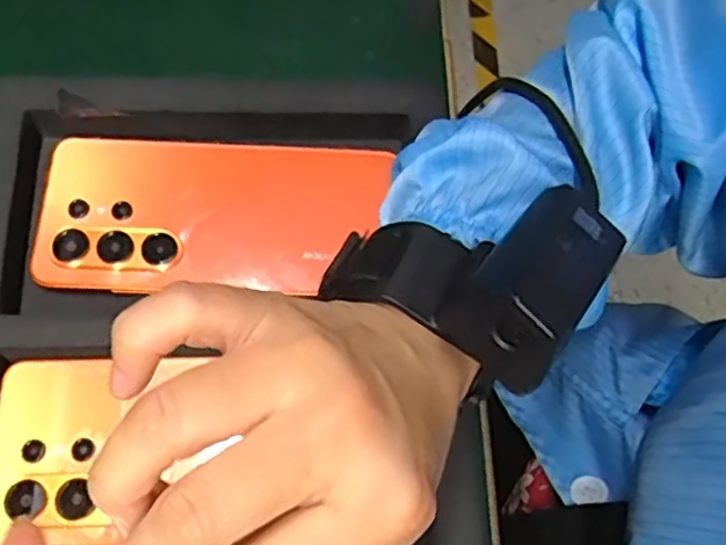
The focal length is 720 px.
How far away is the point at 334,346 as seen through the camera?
188 mm

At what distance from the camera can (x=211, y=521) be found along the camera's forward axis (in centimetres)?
16.3

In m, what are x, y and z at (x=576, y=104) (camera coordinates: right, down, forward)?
(0.081, -0.063, 0.274)

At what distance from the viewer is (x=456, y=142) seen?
260 millimetres

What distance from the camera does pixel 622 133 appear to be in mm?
282

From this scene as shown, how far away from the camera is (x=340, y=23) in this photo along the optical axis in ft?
1.385

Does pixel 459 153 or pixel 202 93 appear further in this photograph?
pixel 202 93

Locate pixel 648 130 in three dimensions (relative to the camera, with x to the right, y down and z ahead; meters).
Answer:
(0.110, -0.055, 0.278)

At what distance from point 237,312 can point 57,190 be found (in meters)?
0.200

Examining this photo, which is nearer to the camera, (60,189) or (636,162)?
(636,162)

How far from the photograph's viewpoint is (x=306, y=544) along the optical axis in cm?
17.3

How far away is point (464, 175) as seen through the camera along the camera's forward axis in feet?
0.850

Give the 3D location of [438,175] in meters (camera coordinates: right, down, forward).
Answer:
(0.028, -0.036, 0.267)

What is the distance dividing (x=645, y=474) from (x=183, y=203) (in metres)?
0.242

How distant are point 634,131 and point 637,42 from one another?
0.132ft

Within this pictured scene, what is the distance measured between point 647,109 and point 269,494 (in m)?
0.202

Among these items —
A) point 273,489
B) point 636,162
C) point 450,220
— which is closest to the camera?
point 273,489

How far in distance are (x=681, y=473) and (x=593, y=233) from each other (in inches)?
4.74

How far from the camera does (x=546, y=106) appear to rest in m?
0.286

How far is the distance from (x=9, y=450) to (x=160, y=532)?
0.541 feet

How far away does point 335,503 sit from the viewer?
176mm

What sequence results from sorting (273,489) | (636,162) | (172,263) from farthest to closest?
(172,263) → (636,162) → (273,489)

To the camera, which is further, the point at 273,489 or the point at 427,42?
the point at 427,42
